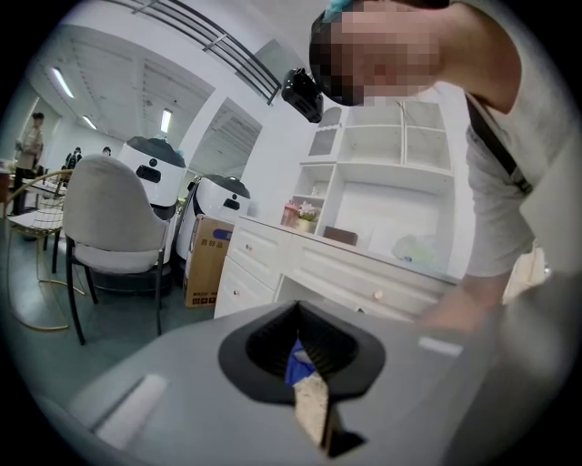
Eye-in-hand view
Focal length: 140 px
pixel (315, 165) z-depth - 900 millimetres
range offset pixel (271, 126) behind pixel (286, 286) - 1296 millimetres
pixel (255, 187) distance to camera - 1660 millimetres
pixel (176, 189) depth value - 790 millimetres
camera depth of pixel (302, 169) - 968 millimetres
